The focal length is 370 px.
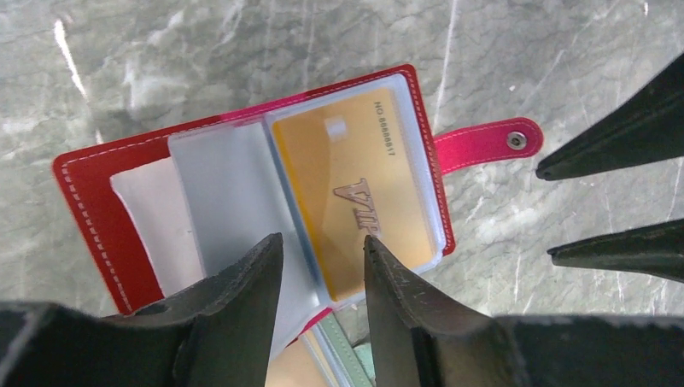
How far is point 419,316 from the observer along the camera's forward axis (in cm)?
7.1

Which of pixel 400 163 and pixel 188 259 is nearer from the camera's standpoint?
pixel 188 259

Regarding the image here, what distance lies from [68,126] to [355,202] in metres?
0.117

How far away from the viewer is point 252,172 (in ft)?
0.487

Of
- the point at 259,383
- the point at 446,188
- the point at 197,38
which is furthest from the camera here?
the point at 446,188

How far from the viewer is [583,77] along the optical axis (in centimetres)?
23.7

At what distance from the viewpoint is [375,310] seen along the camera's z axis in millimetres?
99

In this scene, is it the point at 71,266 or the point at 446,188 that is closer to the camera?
the point at 71,266

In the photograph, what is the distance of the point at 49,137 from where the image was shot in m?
0.137

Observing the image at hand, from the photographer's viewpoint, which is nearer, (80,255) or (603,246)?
(603,246)

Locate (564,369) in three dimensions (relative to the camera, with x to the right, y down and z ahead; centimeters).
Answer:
(1.9, 1.5, 3.1)

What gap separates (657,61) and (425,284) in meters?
0.288

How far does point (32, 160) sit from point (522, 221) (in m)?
0.249

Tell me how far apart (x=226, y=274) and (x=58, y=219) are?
0.090m

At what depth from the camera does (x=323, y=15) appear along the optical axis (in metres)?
0.171

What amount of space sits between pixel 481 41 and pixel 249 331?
192 millimetres

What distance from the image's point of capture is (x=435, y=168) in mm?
195

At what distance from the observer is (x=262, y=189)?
0.498 ft

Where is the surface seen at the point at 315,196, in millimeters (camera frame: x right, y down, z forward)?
(-11, 1, 159)

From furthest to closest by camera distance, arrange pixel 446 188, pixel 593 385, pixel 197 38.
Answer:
1. pixel 446 188
2. pixel 197 38
3. pixel 593 385

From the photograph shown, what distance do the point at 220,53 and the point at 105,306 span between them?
11.6cm

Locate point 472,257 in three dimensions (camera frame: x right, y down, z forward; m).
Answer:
(0.077, 0.038, 0.218)

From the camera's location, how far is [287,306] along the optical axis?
156mm
